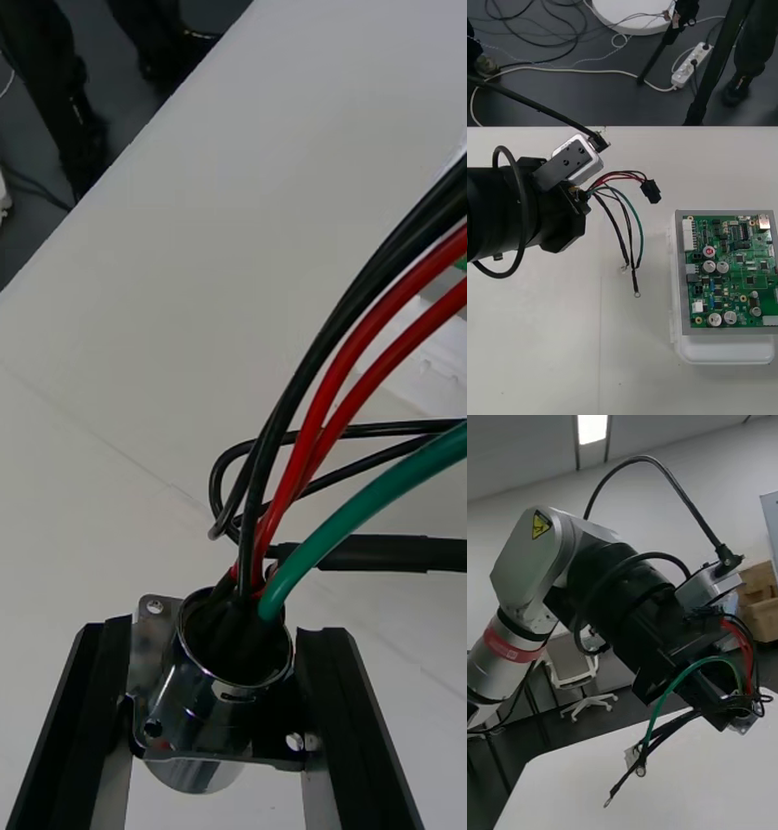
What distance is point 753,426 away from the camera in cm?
534.8

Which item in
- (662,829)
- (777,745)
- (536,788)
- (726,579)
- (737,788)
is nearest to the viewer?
(726,579)

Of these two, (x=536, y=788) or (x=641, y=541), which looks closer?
(x=536, y=788)

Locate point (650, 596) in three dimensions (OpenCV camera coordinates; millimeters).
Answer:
(26, -23, 397)

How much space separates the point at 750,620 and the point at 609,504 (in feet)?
7.16

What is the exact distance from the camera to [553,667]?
458.1cm

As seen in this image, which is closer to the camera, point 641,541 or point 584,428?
point 584,428

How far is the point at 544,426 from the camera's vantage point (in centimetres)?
417.3

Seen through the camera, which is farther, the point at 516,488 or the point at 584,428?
the point at 516,488

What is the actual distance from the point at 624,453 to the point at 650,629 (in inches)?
204.91

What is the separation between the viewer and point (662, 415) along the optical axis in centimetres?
459.1

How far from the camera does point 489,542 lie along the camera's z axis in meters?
5.22

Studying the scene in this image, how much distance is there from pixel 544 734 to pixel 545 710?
108.1 cm

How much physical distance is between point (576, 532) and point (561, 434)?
437.3 centimetres

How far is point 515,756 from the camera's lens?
3.80 meters

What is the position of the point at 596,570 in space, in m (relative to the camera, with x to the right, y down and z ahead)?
(-0.024, -0.048, 0.413)

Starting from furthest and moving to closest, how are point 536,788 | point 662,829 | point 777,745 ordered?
point 536,788 → point 777,745 → point 662,829

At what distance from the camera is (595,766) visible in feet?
3.25

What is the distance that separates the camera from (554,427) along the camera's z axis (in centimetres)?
424.2

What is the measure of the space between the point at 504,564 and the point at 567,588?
6.6 cm

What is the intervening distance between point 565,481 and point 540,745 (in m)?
3.10

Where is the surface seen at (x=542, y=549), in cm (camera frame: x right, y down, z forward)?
(-7.4, -6.6, 41.2)

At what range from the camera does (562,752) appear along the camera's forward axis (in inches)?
47.19
